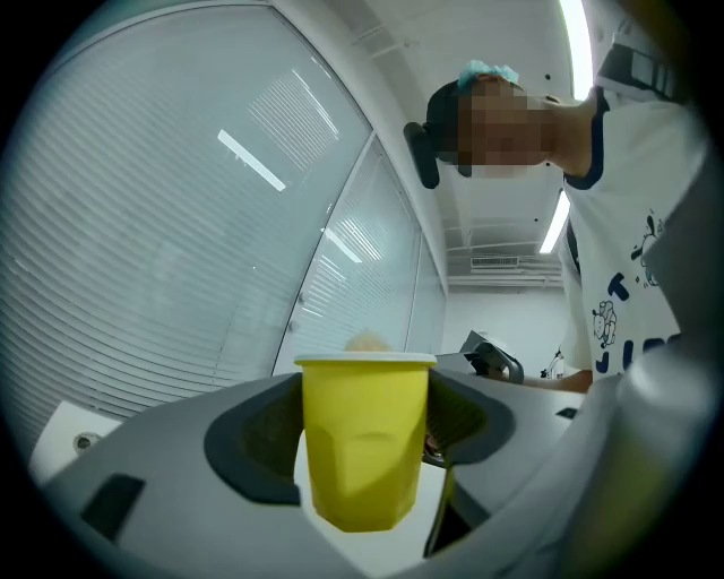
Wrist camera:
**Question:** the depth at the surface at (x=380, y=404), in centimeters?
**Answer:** ~7.0 cm

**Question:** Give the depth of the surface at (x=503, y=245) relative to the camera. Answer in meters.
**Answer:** ~2.483 m

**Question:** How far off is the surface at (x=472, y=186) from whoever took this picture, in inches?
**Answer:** ~75.3 in

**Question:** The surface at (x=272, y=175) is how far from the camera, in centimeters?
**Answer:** ~41.1 cm

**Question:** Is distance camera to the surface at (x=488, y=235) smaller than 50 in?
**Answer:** No

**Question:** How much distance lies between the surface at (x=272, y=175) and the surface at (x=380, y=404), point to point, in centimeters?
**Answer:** ~57.1 cm

